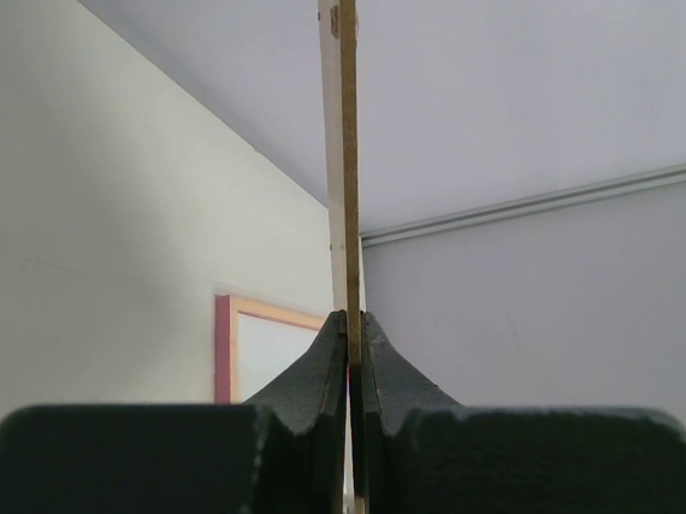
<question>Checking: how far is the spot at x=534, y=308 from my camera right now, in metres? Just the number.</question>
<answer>0.901</answer>
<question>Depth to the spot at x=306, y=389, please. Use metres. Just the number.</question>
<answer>0.086</answer>
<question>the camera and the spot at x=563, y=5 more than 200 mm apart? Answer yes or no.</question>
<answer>yes</answer>
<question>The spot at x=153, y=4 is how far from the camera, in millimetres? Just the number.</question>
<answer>477</answer>
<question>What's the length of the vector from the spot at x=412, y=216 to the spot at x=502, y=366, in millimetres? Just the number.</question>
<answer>350</answer>
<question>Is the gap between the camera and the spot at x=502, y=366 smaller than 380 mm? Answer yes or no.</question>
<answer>no</answer>
